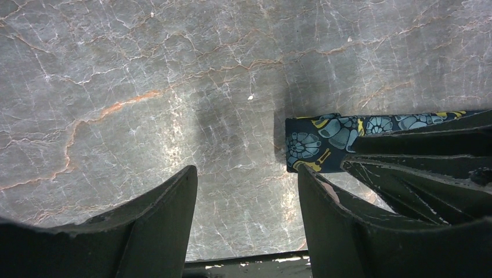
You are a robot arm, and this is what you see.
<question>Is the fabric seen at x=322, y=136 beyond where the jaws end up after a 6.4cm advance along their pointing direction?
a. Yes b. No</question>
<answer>b</answer>
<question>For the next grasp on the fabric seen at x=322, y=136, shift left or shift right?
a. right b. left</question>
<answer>a</answer>
